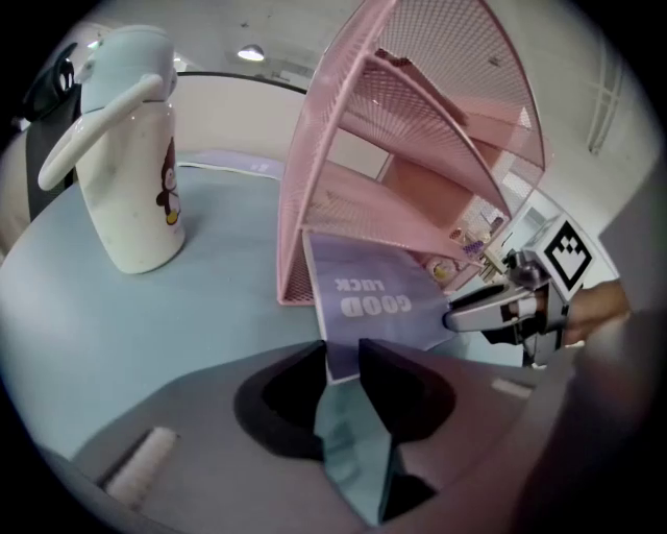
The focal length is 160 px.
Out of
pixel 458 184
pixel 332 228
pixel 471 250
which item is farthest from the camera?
pixel 471 250

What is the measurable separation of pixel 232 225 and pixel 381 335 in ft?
0.676

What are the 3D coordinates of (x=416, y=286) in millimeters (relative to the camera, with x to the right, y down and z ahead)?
(88, 24, 159)

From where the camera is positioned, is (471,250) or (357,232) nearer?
(357,232)

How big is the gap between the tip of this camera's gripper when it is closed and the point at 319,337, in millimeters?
26

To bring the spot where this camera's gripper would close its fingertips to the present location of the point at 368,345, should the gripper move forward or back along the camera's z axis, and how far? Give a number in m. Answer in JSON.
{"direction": "back", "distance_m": 0.019}

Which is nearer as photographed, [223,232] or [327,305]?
[327,305]

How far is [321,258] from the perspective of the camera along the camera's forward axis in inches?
5.46

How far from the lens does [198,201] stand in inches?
6.97

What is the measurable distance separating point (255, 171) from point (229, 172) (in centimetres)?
6.2

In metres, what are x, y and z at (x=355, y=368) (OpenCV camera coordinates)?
(0.015, 0.079, 0.104)

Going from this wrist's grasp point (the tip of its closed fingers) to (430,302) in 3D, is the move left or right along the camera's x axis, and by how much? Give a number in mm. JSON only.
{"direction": "right", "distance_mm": 98}

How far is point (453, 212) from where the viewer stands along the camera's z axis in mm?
206

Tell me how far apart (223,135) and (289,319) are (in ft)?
1.898

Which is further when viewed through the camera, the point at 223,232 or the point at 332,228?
the point at 223,232

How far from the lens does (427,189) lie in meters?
0.246

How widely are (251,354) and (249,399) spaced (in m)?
0.072

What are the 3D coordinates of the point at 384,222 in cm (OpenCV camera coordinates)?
(4.2, -3.6, 13.0)

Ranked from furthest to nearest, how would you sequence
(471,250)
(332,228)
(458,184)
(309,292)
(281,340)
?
(471,250), (458,184), (309,292), (281,340), (332,228)

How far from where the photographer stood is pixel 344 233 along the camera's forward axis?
3.47 inches

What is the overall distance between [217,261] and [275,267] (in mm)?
59

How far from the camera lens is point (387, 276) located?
152 mm

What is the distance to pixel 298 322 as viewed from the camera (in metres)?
0.125

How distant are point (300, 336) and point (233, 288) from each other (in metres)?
0.071

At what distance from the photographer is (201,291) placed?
10.7cm

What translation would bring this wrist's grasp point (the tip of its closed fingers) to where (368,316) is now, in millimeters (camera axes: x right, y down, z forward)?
(19, -10, 15)

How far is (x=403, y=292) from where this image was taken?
0.149 metres
